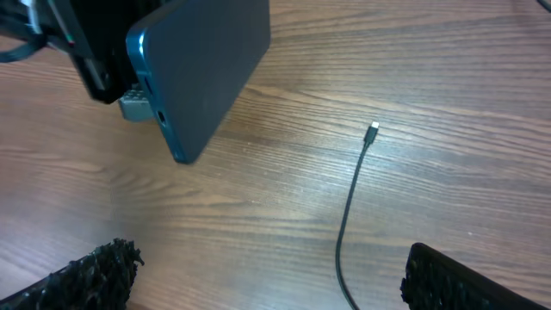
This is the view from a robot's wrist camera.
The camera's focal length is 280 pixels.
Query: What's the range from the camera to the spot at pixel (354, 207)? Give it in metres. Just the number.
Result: 0.347
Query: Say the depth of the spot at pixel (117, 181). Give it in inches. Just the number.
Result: 17.7
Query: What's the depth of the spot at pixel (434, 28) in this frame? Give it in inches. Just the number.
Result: 13.7
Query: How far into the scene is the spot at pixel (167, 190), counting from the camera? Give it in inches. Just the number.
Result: 16.6
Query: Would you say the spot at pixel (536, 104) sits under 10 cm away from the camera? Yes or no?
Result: No.
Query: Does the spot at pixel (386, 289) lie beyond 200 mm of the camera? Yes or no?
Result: Yes.
